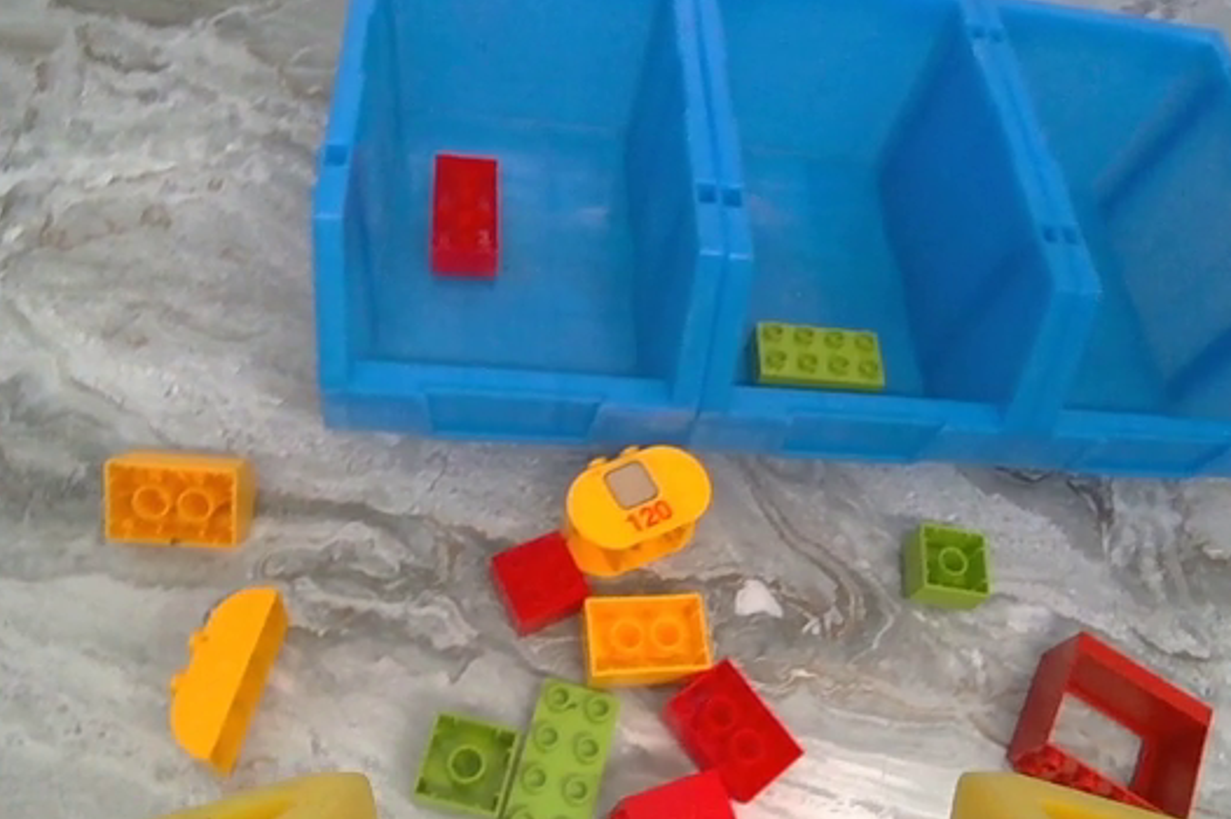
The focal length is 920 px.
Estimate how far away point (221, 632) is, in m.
0.324
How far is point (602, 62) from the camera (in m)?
0.485
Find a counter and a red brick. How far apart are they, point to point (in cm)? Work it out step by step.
Counter: at (101, 314), depth ≈ 41.2 cm
Red brick: at (464, 214), depth ≈ 44.7 cm
Gap across the image ≈ 16.7 cm
Depth gap = 44.7 - 41.2 = 3.5 cm
Total distance = sqrt(gap across the image^2 + depth gap^2) = sqrt(16.7^2 + 3.5^2) = 17.1 cm
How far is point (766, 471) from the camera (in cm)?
44.1
